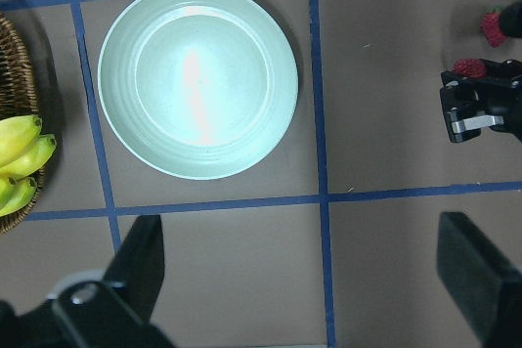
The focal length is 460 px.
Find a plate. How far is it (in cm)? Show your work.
Location: (198, 76)
Endpoints: (107, 35), (288, 126)
Apparent size = sqrt((288 - 107)^2 + (126 - 35)^2) = 203 px
True size: about 19.6 cm
Distance from the camera = focal length * true size / apparent size = 460 * 19.6 / 203 = 44.4 cm
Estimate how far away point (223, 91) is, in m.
0.467
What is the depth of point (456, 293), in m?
0.131
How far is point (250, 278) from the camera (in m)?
0.529
